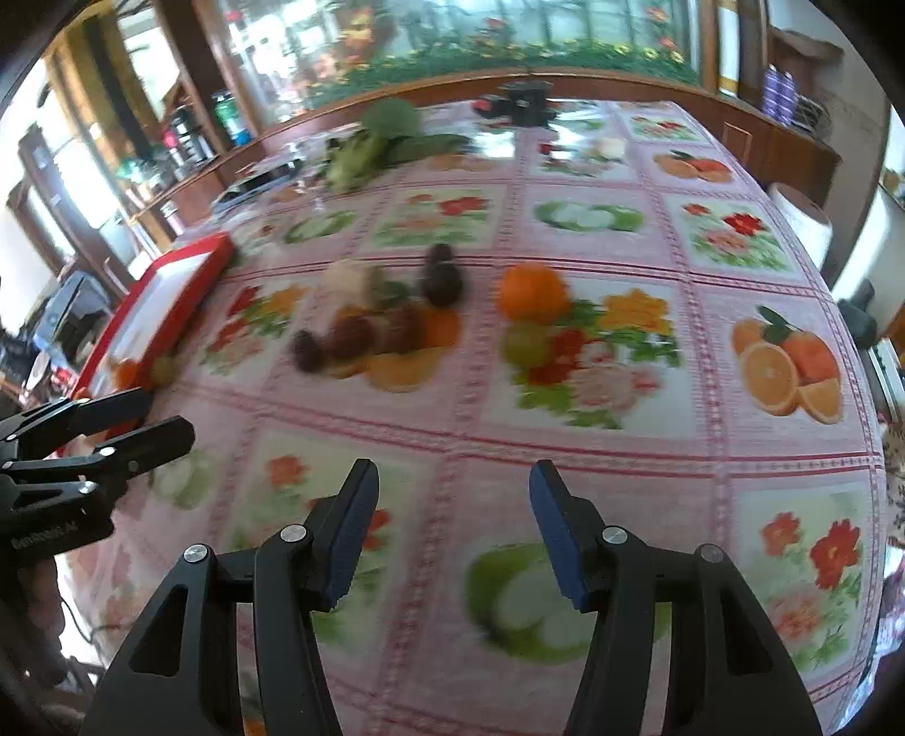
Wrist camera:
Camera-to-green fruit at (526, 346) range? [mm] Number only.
155

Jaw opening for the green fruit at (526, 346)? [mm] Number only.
22

